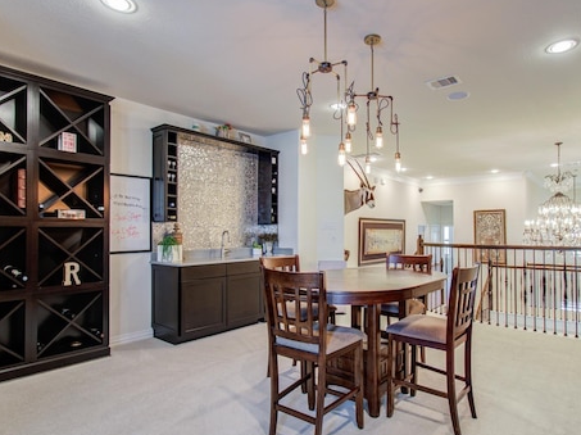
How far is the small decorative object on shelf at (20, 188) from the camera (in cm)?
311.5
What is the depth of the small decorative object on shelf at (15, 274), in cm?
309.6
